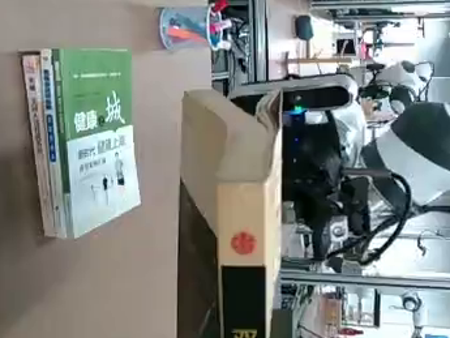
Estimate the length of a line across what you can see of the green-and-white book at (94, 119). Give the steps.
Real span ≈ 23.5 cm
Edges: (90, 50), (102, 223)
Span in pixels = √((102 − 90)² + (223 − 50)²) = 173 px
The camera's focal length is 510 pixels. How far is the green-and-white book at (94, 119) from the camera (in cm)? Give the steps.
Distance from the camera = focal length × real span ÷ span in pixels = 510 × 23.5 ÷ 173 = 69.3 cm
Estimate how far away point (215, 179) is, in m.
0.12
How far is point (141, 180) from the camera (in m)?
0.91
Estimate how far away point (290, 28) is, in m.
2.29
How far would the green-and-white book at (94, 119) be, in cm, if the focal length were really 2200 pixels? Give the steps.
Distance from the camera = focal length × real span ÷ span in pixels = 2200 × 23.5 ÷ 173 = 298.8 cm
